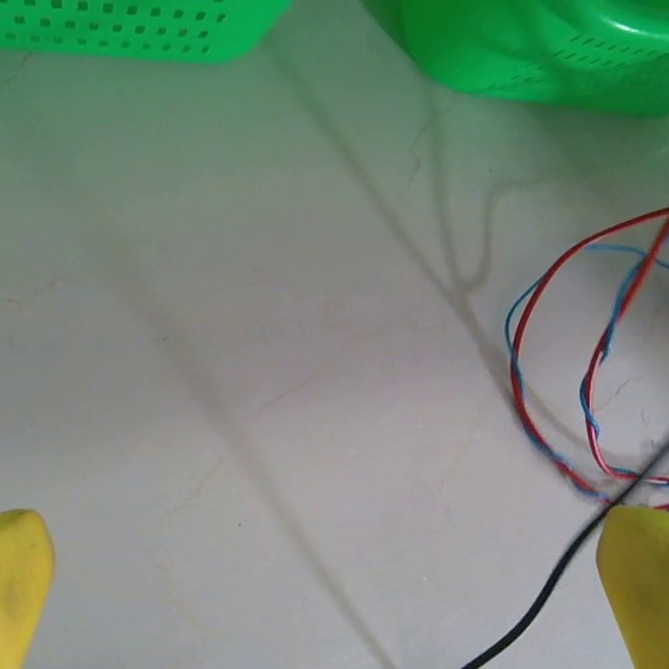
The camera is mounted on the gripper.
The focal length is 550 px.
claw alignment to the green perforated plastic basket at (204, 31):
left: 4.2 cm and up: 8.5 cm
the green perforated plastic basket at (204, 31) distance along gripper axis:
15.5 cm
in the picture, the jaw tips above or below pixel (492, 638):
above
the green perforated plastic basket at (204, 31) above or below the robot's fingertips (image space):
above
